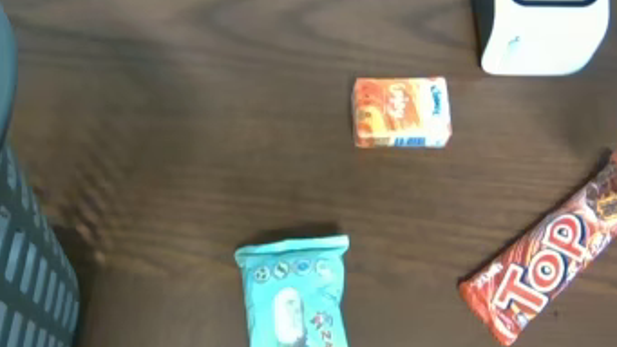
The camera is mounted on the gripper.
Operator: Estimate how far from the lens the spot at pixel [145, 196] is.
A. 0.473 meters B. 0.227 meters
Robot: A. 0.473 meters
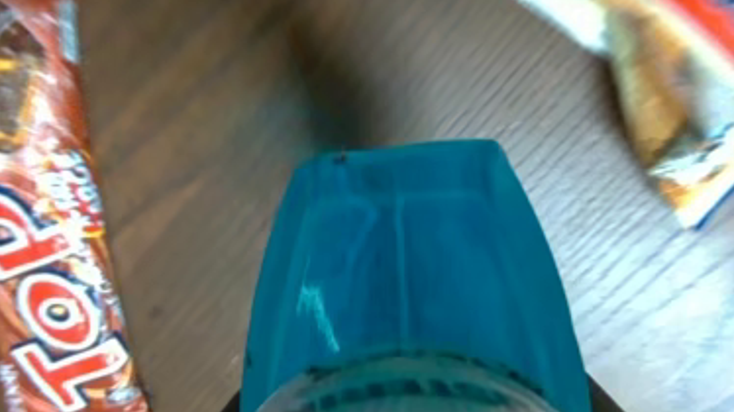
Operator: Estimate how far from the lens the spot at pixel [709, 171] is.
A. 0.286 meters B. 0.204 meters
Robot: B. 0.204 meters
